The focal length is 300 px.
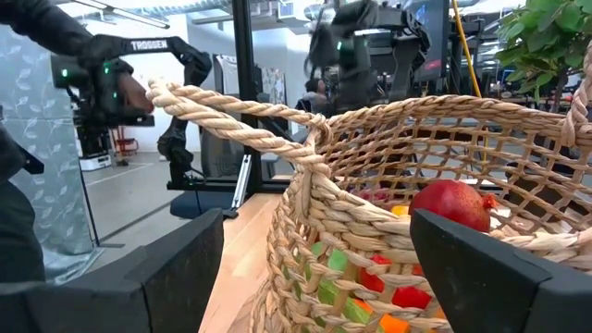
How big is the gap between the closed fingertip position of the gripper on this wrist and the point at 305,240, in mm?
107

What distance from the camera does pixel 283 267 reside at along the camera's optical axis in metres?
0.240

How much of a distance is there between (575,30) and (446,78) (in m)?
0.593

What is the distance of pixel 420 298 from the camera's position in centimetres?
15.6

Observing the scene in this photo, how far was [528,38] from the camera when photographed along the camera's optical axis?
49.2 centimetres

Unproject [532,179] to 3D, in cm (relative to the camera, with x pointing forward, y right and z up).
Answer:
(33.3, 26.7, -1.2)

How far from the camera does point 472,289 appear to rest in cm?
7.8

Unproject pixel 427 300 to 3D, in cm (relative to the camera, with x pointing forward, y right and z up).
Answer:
(15.4, 6.9, -6.8)

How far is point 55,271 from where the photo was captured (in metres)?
1.940

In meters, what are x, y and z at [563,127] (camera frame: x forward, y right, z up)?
(0.266, 0.242, 0.037)

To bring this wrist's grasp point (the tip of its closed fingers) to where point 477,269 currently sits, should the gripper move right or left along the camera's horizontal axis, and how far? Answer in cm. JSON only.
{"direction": "right", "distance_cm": 3.6}

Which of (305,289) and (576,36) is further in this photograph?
(576,36)

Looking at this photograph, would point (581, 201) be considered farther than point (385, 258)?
Yes

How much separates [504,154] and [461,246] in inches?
12.88

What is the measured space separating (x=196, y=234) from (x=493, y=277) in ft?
0.245

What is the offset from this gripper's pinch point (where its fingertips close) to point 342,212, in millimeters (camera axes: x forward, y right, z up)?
(61, 17, -6)

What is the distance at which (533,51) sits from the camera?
0.493 metres

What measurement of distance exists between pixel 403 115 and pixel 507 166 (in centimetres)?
13.6

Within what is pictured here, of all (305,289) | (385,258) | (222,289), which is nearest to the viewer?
(385,258)

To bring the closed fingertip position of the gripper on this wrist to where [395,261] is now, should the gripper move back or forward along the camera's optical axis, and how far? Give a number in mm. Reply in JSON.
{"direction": "forward", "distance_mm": 41}

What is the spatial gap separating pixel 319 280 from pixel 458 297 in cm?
11.9

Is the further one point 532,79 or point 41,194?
point 41,194

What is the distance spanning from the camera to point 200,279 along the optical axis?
8.2 centimetres

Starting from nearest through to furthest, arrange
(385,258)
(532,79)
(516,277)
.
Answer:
1. (516,277)
2. (385,258)
3. (532,79)

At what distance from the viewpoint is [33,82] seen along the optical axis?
191.9cm

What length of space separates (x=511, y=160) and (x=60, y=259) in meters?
2.600

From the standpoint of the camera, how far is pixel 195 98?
0.558 feet
